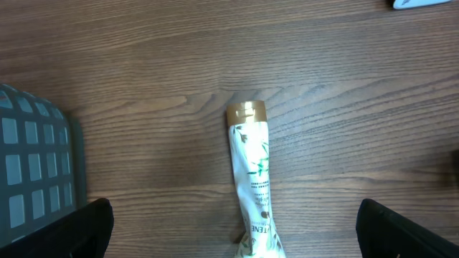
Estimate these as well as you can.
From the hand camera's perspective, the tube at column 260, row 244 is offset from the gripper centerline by 5.9in down.
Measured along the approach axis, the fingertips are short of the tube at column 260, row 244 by 3.9in.
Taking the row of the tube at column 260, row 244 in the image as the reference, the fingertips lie above it.
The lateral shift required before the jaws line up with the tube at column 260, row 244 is 1.3in right.
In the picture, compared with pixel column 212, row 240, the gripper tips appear higher.
